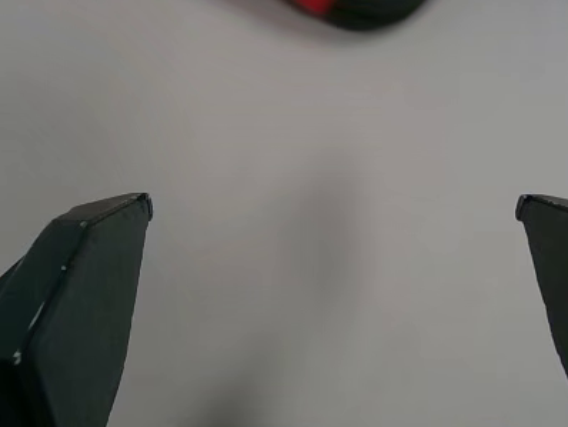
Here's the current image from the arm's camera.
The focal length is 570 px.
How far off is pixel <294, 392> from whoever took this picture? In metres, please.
The camera is 0.137m from pixel <294, 392>.
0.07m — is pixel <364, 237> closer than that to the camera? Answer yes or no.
no
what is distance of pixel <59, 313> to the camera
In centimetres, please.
About 6.6cm.
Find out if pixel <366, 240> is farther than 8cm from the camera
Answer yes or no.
yes
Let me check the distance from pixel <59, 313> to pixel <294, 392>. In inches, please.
3.2in or so.
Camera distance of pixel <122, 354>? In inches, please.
The depth is 3.5in.
